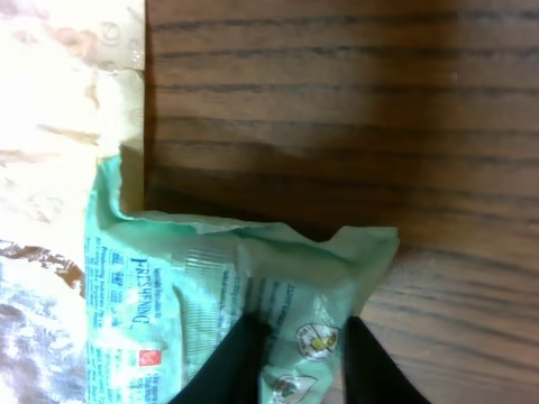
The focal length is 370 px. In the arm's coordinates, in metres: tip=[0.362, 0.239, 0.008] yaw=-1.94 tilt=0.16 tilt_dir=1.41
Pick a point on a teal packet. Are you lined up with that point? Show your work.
Teal packet: pixel (184, 269)
Going straight down, the gripper lands at: (309, 333)
Offset right in the image ≈ -0.028 m
Offset up in the image ≈ 0.021 m
Image right, in the arm's axes = (cos(yaw), sin(yaw)) = (cos(-1.94), sin(-1.94)) = (-0.361, -0.933)
Image up, in the arm's axes = (-sin(yaw), cos(yaw)) = (0.933, -0.361)
Move = offset right × image right + offset up × image up = -0.028 × (-0.361, -0.933) + 0.021 × (0.933, -0.361) = (0.030, 0.019) m
Goal = tip + move = (0.362, 0.239) + (0.030, 0.019) = (0.392, 0.258) m
Distance to move = √(0.030² + 0.019²) = 0.036 m
Lined up (within 0.02 m)? 0.036 ≥ 0.02, so no
